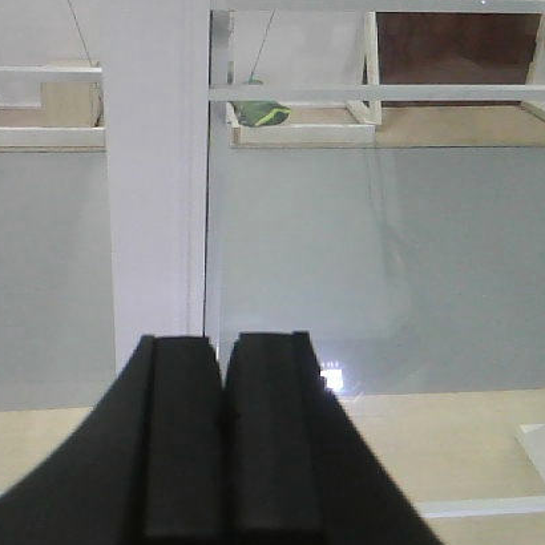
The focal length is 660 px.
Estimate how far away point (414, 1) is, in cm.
49.6
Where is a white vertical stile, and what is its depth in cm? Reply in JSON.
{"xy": [154, 164], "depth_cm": 51.3}
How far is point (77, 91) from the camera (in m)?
0.495
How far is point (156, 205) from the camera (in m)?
0.530
